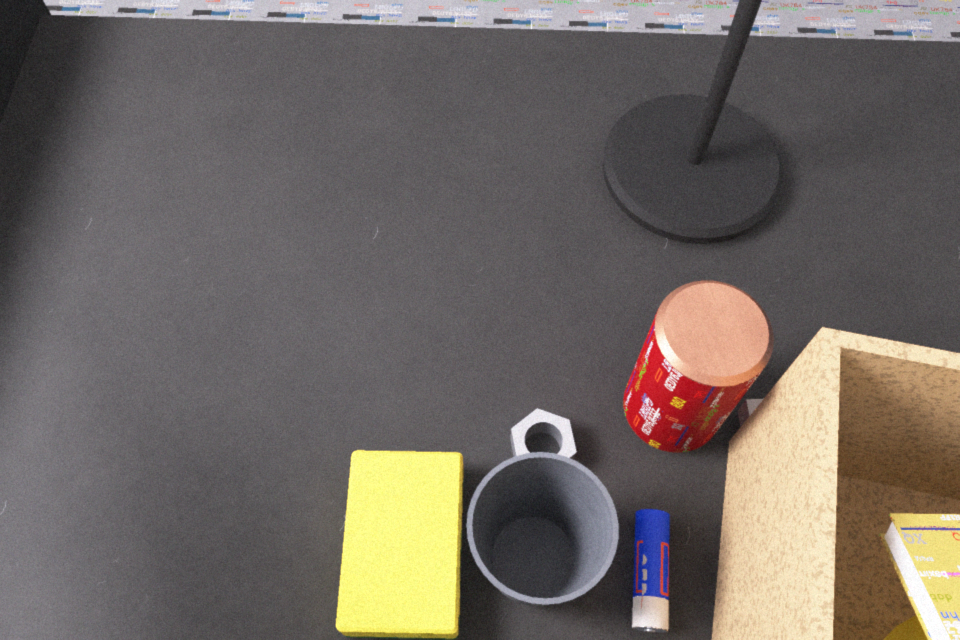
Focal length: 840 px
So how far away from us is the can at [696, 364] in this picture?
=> approx. 45.3 cm
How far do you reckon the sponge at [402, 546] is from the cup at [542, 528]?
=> approx. 9.2 cm
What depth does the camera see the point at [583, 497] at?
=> approx. 47.9 cm
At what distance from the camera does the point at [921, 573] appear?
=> approx. 37.5 cm
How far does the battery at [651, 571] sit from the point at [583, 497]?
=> approx. 6.9 cm
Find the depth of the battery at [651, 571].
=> approx. 50.1 cm
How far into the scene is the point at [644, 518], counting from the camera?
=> approx. 51.8 cm
